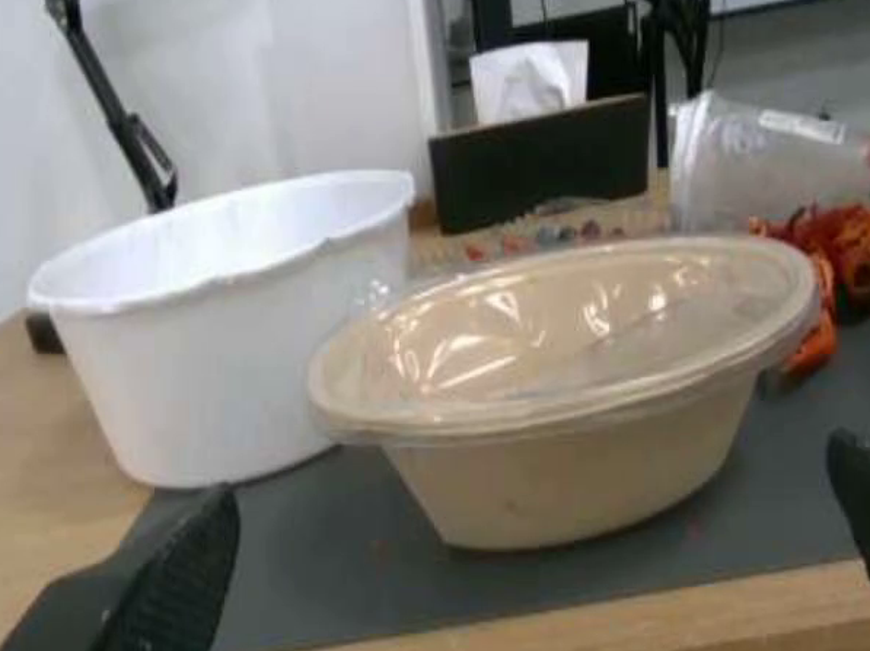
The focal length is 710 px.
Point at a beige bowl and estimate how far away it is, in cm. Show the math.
Pixel: (554, 395)
Edge pixels: (386, 448), (812, 320)
Apparent span = √((812 − 386)² + (448 − 320)²) = 445 px
Actual span ≈ 15.7 cm
Distance = focal length × actual span / apparent span = 710 × 15.7 / 445 = 25.0 cm
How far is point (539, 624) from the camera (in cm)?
25.7
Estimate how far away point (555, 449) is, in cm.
24.5
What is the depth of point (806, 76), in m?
2.645
